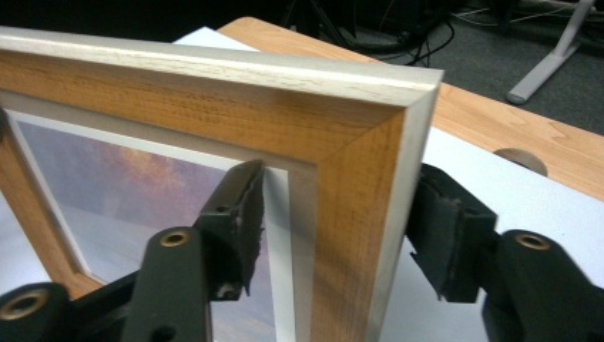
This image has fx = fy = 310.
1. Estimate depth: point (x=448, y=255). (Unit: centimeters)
7.4 centimeters
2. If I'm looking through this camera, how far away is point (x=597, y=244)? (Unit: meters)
0.219 meters
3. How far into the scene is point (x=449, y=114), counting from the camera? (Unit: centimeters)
35.4 centimeters
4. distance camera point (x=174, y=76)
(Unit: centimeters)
8.9 centimeters
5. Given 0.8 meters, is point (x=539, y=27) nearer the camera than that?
no
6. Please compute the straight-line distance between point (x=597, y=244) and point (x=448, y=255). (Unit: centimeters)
23.0 centimeters
